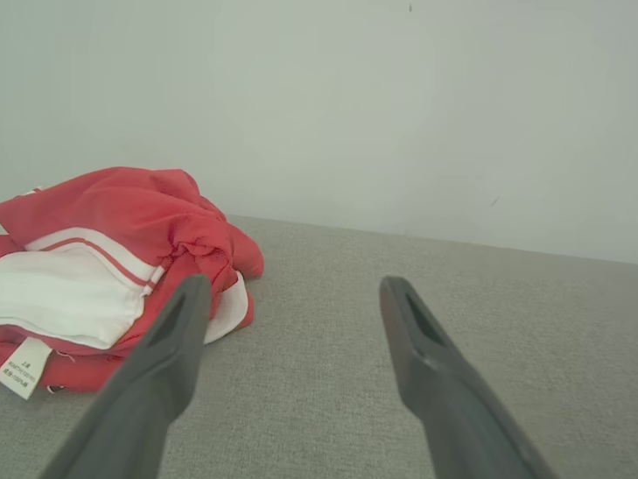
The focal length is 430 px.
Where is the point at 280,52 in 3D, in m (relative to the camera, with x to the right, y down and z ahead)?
(-0.055, -0.261, 0.601)

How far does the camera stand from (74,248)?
0.905ft

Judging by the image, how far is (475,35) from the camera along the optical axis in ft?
1.936

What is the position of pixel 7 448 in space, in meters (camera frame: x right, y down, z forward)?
(-0.174, 0.117, 0.206)

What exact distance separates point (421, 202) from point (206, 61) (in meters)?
0.383

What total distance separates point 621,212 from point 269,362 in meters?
0.648

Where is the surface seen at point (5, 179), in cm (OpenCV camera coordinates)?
(-54.3, -10.8, 68.0)

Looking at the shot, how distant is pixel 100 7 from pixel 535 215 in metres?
0.713

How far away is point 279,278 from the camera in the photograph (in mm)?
374

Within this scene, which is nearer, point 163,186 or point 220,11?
point 163,186

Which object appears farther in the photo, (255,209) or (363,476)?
(255,209)

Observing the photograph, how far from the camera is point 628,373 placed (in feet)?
1.030

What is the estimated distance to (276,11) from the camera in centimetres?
58.2

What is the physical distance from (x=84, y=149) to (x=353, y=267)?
1.687ft

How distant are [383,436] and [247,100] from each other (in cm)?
52.1

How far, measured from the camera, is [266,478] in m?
0.212

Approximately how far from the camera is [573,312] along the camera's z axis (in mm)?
381

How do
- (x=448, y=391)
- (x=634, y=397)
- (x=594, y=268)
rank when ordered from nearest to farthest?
(x=448, y=391)
(x=634, y=397)
(x=594, y=268)

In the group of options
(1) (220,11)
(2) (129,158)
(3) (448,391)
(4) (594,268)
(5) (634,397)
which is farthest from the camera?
(2) (129,158)

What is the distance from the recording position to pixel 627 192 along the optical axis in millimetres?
665

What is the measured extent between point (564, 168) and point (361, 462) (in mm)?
591

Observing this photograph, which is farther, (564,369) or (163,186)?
(564,369)

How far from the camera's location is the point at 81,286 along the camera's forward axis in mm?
243
